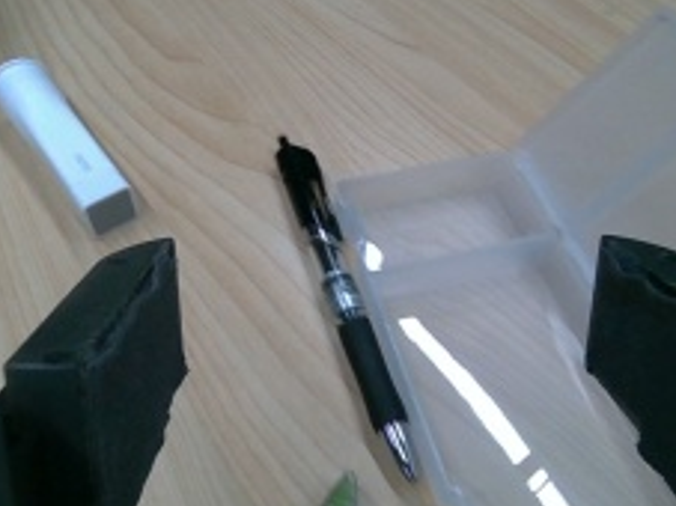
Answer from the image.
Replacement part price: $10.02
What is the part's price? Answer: The replacement part costs $10.02.
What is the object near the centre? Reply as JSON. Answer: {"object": "pen"}
Judging by the image, how wide do you think the white capped tube at (x=58, y=144) is? [centimeters] Format: JSON Answer: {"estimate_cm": 1.9}
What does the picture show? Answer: A black and silver pen lies beside an open clear plastic box on a wood-grain surface, with a white stick-shaped object at the upper left and dark gripper jaws at both sides.
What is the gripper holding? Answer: The gripper isn't holding anything.
